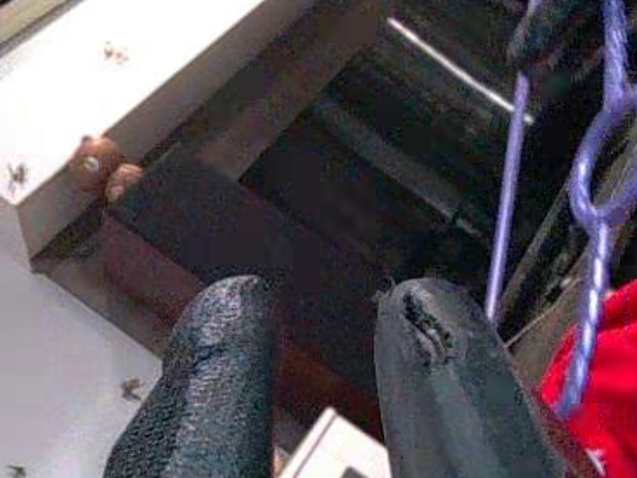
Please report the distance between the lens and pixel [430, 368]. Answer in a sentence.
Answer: The depth is 0.076 m.
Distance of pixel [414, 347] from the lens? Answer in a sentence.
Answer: It's roughly 0.081 m from the lens.
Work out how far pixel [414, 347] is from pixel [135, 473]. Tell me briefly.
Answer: Roughly 0.035 m.
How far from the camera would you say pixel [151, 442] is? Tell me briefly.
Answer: Looks like 0.064 m.
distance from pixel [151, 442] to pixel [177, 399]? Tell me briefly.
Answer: Around 0.006 m, point to point.
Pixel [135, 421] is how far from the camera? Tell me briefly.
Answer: Roughly 0.070 m.
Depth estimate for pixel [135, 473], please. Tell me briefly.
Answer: 0.062 m from the camera.
